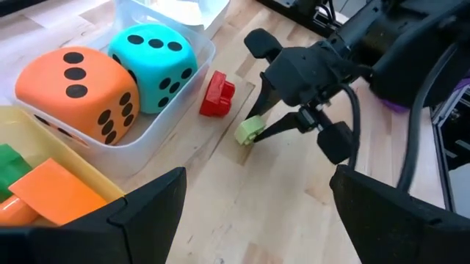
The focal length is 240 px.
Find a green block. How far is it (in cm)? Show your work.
Position in the image: (250, 128)
Opposite edges: (238, 141), (260, 118)
Size in pixels = √((260 − 238)² + (141 − 118)²) = 32 px
Actual size ≈ 4.5 cm
Distance from the camera = focal length × actual size / size in pixels = 240 × 4.5 / 32 = 33.8 cm
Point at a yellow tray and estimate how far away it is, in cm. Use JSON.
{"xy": [31, 140], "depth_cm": 21.8}
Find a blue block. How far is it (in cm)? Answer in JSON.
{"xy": [150, 48], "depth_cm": 26.6}
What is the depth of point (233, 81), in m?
0.401
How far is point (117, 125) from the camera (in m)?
0.254
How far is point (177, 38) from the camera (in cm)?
28.8
